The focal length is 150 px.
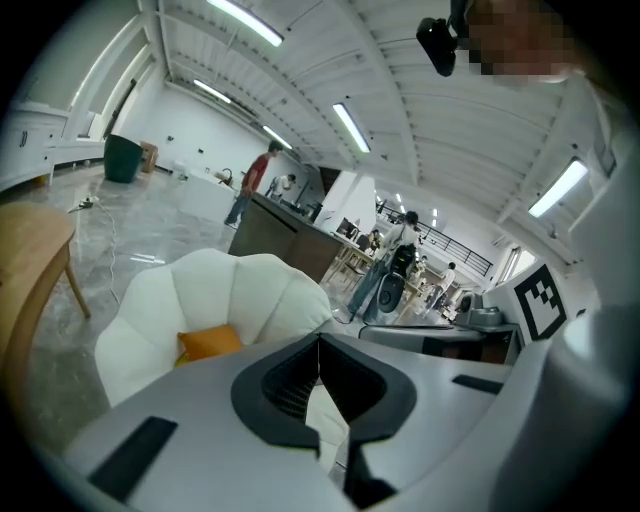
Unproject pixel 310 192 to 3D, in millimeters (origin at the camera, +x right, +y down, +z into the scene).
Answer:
(-256, -2176, 4813)

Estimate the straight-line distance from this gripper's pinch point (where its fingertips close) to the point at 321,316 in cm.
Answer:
54.8

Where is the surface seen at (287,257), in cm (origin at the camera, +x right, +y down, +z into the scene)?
(-17.4, 0.0, 84.7)

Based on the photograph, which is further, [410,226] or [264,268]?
[410,226]

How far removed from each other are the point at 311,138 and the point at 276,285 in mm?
4884

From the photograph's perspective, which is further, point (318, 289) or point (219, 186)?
point (219, 186)

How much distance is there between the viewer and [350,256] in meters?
2.58

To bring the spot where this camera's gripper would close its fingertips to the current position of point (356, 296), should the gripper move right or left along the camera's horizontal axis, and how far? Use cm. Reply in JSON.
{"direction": "right", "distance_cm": 51.0}

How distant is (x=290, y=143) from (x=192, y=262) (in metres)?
5.33

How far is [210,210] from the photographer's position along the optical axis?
2018 mm

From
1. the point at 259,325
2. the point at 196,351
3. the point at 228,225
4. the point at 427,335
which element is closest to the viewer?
the point at 427,335

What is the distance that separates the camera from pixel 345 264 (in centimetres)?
262.4

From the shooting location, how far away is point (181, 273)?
16.41 inches

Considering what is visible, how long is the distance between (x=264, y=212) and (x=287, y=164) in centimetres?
456.8

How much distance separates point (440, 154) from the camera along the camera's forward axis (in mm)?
1835

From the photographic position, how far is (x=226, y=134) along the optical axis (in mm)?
3335

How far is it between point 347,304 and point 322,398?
176.6 cm

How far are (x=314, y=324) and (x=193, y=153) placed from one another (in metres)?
5.54

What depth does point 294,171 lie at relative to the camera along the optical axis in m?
4.85

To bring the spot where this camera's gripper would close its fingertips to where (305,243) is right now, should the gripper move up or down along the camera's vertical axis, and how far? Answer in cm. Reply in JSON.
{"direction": "up", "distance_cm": 13.5}

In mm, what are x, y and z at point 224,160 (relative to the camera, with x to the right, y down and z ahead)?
(-2877, -2993, 3750)

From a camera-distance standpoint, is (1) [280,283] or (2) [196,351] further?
(1) [280,283]

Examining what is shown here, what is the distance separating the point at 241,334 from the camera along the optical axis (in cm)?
53.2

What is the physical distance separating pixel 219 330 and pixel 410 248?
1.92 m

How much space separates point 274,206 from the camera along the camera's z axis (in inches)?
38.84

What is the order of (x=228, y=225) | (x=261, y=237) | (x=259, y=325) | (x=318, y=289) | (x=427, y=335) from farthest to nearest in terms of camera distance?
1. (x=228, y=225)
2. (x=261, y=237)
3. (x=318, y=289)
4. (x=259, y=325)
5. (x=427, y=335)

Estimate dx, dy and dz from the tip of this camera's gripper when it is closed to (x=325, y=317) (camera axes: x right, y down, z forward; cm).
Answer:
(2.4, 20.6, 51.8)
